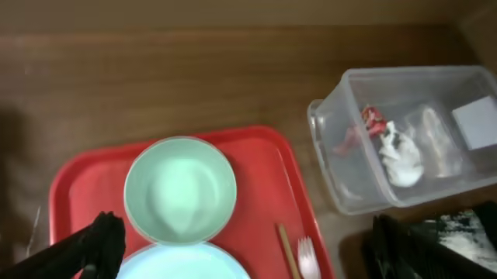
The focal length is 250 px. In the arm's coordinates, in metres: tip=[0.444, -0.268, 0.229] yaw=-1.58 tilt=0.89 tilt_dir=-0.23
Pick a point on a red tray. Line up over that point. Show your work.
Red tray: at (264, 178)
Where the gripper would land: (197, 241)
Offset right in the image: about 0.089 m
Offset up in the image: about 0.085 m
Image right, in the arm's axes = (cos(yaw), sin(yaw)) = (cos(-1.58), sin(-1.58)) = (-0.009, -1.000)
Image up, in the arm's axes = (-sin(yaw), cos(yaw)) = (1.000, -0.009)
Move = offset right * image right + offset up * image up = 0.089 * (-0.009, -1.000) + 0.085 * (1.000, -0.009) = (0.084, -0.090) m
New position = tip + move = (0.444, -0.268) + (0.084, -0.090) = (0.528, -0.358) m
Distance to move = sqrt(0.084^2 + (-0.090)^2) = 0.123 m
Lined up to begin with (within 0.02 m)? 0.123 >= 0.02, so no
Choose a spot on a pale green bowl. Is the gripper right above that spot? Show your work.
Pale green bowl: at (180, 190)
Where the gripper would land: (197, 241)
Offset right in the image: about -0.024 m
Offset up in the image: about 0.061 m
Image right, in the arm's axes = (cos(yaw), sin(yaw)) = (cos(-1.58), sin(-1.58)) = (-0.009, -1.000)
Image up, in the arm's axes = (-sin(yaw), cos(yaw)) = (1.000, -0.009)
Move = offset right * image right + offset up * image up = -0.024 * (-0.009, -1.000) + 0.061 * (1.000, -0.009) = (0.061, 0.023) m
New position = tip + move = (0.444, -0.268) + (0.061, 0.023) = (0.505, -0.245) m
Distance to move = sqrt(0.061^2 + 0.023^2) = 0.065 m
Lined up (within 0.02 m)? 0.065 >= 0.02, so no
